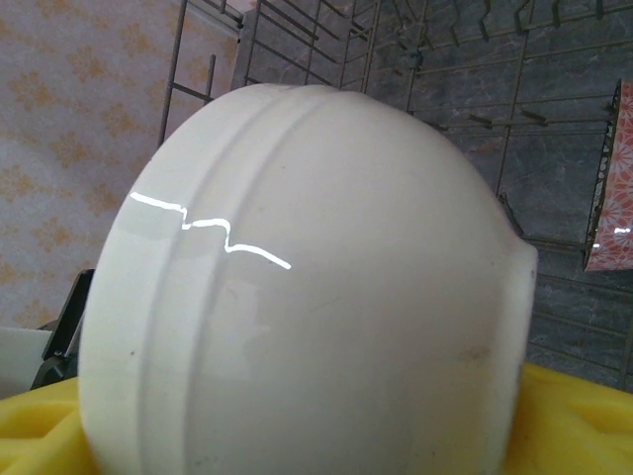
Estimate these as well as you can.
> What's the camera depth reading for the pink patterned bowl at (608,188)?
19.3 cm
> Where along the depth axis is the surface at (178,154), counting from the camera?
6.2 cm
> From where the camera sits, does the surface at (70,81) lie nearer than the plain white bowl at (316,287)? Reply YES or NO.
NO
